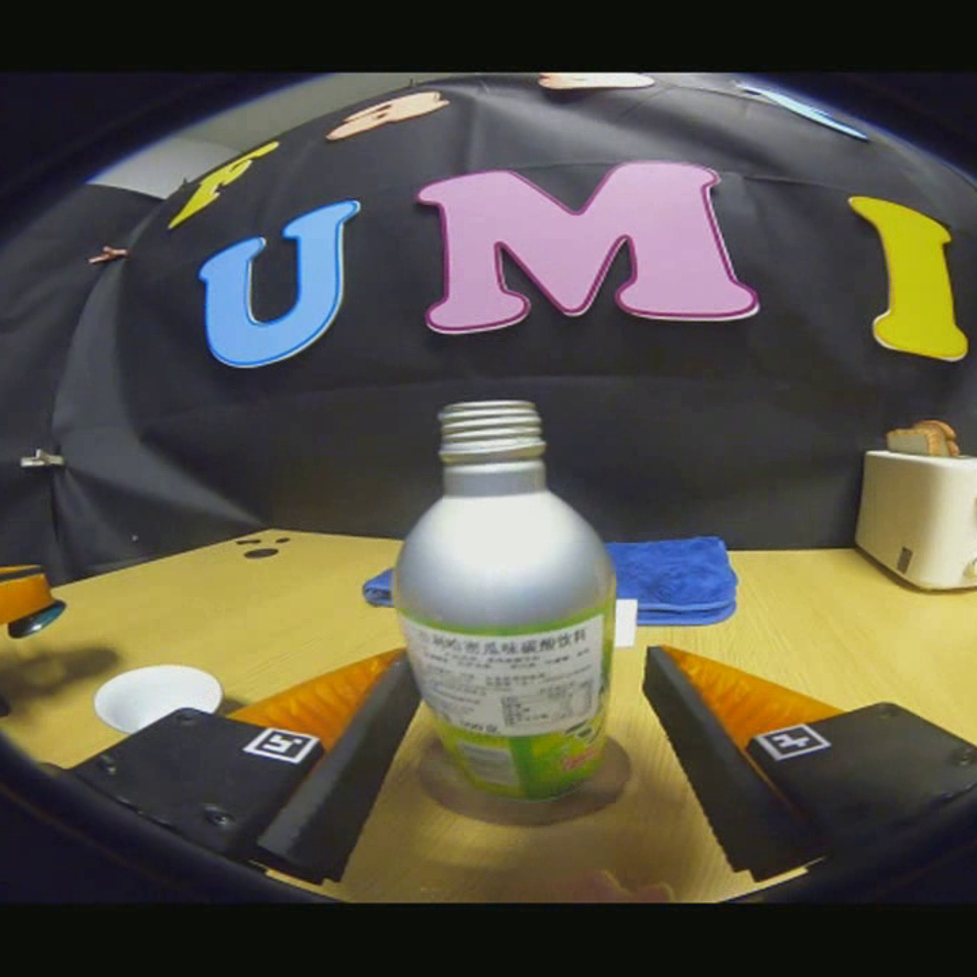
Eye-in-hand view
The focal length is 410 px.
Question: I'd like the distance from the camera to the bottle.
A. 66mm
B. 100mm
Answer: B

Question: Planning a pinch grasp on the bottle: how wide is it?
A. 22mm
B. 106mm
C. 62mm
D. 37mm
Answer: C

